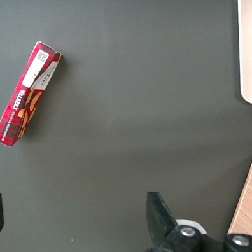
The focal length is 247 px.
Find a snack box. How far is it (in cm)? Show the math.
Position in the image: (26, 100)
Edge pixels: (3, 143), (50, 47)
Apparent size = √((50 - 3)² + (143 - 47)²) = 107 px
Real size ≈ 21.1 cm
Depth = focal length · real size / apparent size = 247 · 21.1 / 107 = 48.7 cm
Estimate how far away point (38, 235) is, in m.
0.624
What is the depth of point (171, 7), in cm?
53.7
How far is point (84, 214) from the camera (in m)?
0.615
